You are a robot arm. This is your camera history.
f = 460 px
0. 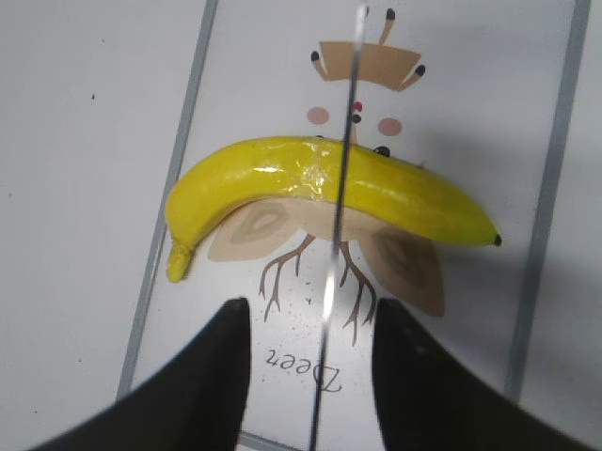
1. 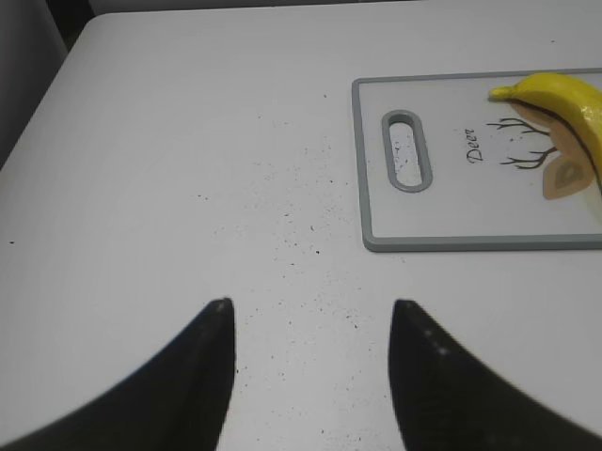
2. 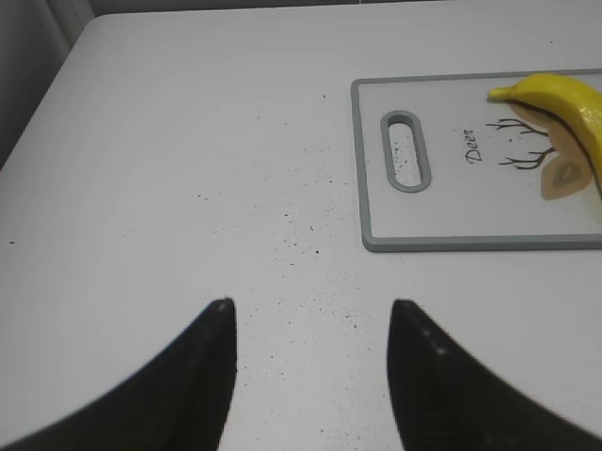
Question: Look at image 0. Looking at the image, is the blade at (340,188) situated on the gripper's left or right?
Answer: right

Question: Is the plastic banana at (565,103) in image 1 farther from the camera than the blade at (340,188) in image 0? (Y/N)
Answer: Y

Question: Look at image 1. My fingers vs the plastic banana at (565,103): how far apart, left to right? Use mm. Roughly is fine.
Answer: right by 246

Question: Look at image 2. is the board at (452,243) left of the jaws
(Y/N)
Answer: N

